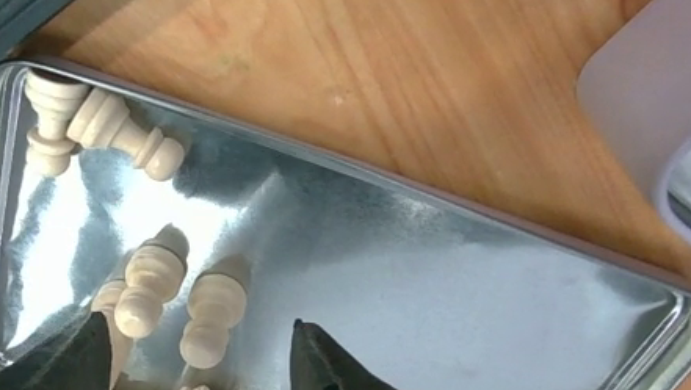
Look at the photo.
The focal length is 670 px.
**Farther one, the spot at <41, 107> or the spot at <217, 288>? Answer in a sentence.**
The spot at <217, 288> is the farther one.

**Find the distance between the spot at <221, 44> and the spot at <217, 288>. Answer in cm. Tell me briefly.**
roughly 6.7 centimeters

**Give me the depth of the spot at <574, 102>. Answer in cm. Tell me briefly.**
About 16.8 centimeters.

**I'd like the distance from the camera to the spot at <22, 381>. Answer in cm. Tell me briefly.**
9.2 centimeters from the camera.

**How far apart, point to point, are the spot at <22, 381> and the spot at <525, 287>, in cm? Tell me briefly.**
~13.6 centimeters

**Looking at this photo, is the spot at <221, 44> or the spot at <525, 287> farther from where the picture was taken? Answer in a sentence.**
The spot at <525, 287> is the more distant one.

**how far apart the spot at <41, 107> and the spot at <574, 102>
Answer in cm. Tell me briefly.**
Roughly 12.5 centimeters.

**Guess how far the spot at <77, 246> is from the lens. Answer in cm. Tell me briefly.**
Somewhere near 18.5 centimeters.

